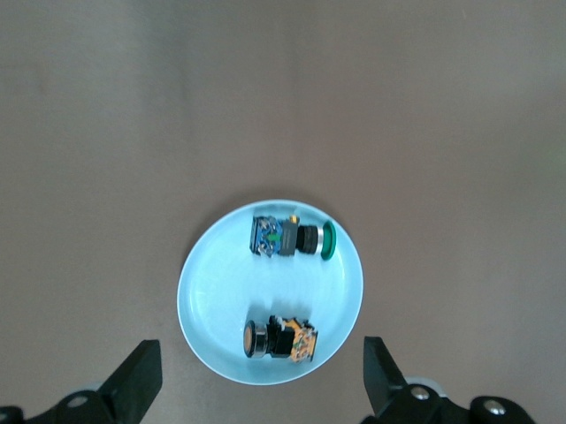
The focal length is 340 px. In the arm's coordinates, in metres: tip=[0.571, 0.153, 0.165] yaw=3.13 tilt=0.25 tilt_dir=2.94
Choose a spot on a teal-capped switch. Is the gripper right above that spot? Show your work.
Teal-capped switch: pixel (293, 238)
Going straight down, the gripper lands at: (231, 257)
Offset right in the picture ≈ 0.056 m
Offset up in the picture ≈ 0.020 m
Picture right, in the arm's axes = (cos(yaw), sin(yaw)) = (cos(3.13), sin(3.13)) = (-1.000, 0.012)
Picture up, in the arm's axes = (-sin(yaw), cos(yaw)) = (-0.012, -1.000)
Move = offset right * picture right + offset up * picture up = 0.056 * (-1.000, 0.012) + 0.020 * (-0.012, -1.000) = (-0.056, -0.019) m
Target = tip + move = (0.571, 0.153) + (-0.056, -0.019) = (0.515, 0.134) m
Distance to move = sqrt((-0.056)^2 + (-0.019)^2) = 0.059 m
Lined up (within 0.02 m)? 0.059 >= 0.02, so no
